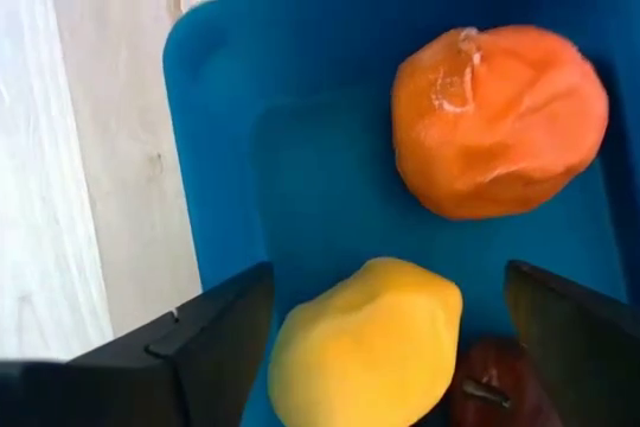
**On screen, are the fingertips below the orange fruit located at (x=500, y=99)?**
yes

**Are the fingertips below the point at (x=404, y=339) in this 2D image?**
no

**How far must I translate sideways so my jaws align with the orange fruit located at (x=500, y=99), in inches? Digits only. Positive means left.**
-1.3

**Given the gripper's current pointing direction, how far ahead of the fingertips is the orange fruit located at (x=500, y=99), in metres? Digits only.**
0.025

